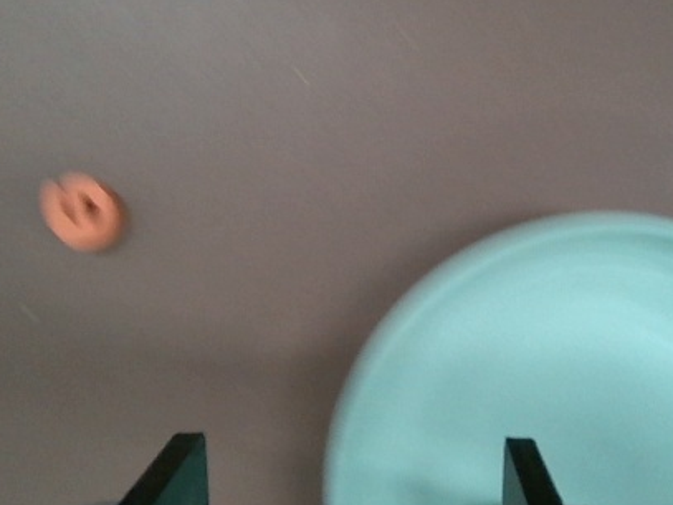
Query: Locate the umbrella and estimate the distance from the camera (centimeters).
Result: No umbrella in view, so I can't say.
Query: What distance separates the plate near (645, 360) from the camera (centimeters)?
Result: About 23.3 cm from the camera.
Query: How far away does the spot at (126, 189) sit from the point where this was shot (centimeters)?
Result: Somewhere near 25.6 cm.
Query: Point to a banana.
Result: I can't tell, because I don't see any banana.
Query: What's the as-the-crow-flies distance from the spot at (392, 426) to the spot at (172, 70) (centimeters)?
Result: Just about 15.9 cm.
